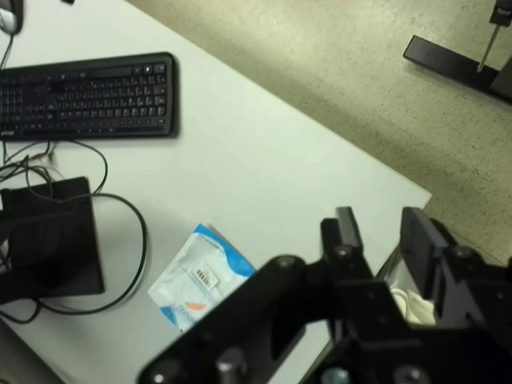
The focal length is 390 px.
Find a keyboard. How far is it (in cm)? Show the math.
Position in the image: (86, 98)
Endpoints: (84, 60), (86, 139)
Apparent span = √((86 - 84)² + (139 - 60)²) = 79 px
Real span ≈ 15.8 cm
Depth = focal length × real span / apparent span = 390 × 15.8 / 79 = 78.0 cm
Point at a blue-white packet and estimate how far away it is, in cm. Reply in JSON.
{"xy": [200, 278], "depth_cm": 72.6}
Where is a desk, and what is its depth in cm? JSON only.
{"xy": [265, 159], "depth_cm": 68.3}
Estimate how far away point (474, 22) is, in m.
1.254
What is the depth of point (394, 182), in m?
0.615
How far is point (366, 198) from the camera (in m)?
0.630
